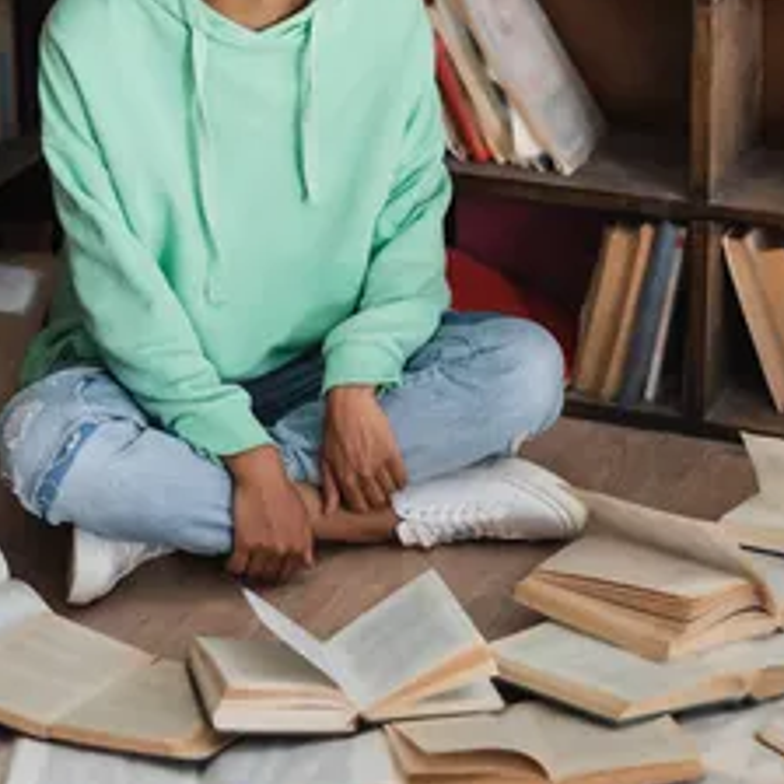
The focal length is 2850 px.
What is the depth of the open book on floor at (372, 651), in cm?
269.5
